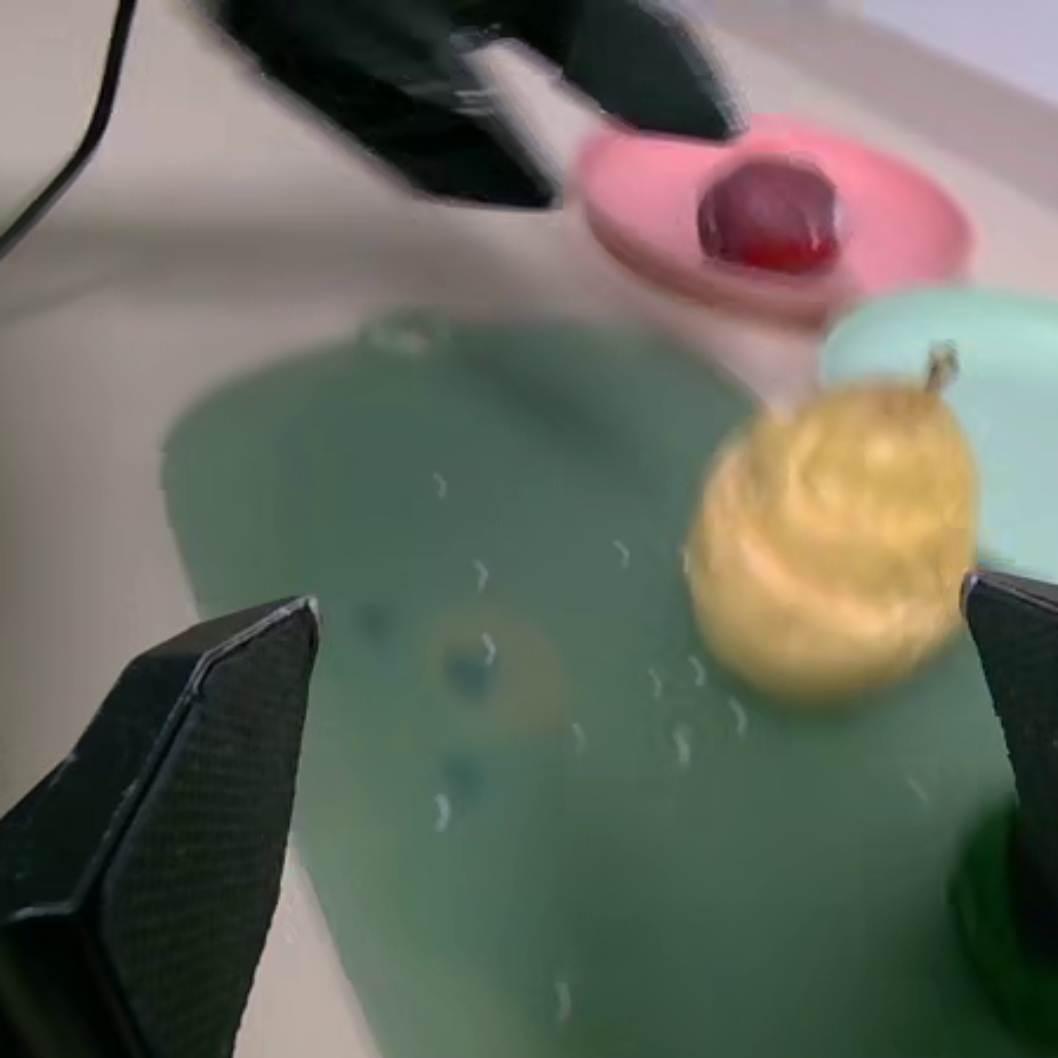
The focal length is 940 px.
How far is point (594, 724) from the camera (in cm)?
23.4
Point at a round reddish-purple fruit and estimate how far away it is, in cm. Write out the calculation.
Location: (769, 213)
Edges: (698, 216), (837, 216)
Apparent size = 837 − 698 = 139 px
Physical size ≈ 6.1 cm
Distance from the camera = focal length × physical size ÷ apparent size = 940 × 6.1 ÷ 139 = 41.3 cm
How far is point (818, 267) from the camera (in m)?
0.409
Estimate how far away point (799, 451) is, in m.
0.209
